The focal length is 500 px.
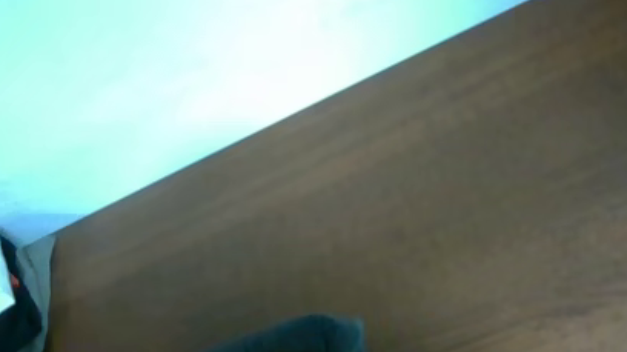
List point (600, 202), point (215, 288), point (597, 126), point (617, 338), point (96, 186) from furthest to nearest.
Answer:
point (96, 186) > point (215, 288) > point (597, 126) > point (600, 202) > point (617, 338)

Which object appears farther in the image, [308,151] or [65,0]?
[308,151]

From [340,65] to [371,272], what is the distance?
0.306 metres

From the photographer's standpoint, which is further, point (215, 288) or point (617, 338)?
point (215, 288)

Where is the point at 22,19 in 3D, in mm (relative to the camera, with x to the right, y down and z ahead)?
(-328, -177, 578)

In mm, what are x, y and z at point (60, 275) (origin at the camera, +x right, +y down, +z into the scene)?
(-402, 160, 801)

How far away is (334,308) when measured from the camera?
574 millimetres

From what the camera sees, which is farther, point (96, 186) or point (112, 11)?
point (96, 186)

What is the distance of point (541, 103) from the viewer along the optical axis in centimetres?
60.1

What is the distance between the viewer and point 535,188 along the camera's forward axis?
547 millimetres

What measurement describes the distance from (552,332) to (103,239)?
0.660 meters

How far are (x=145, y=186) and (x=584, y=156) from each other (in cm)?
64.3

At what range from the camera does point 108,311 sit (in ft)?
2.355

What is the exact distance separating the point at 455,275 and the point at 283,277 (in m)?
0.214

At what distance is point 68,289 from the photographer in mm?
776

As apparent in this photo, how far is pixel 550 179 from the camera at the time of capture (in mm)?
547

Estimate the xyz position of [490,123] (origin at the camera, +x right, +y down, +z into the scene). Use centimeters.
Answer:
(22.2, -6.5, 61.6)

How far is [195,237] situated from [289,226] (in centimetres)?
15.2

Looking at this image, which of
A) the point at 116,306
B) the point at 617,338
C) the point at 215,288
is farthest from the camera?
the point at 116,306

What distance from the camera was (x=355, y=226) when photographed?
0.620 meters

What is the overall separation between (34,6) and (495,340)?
610 millimetres

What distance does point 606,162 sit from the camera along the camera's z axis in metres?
0.530

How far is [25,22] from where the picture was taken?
22.89 inches
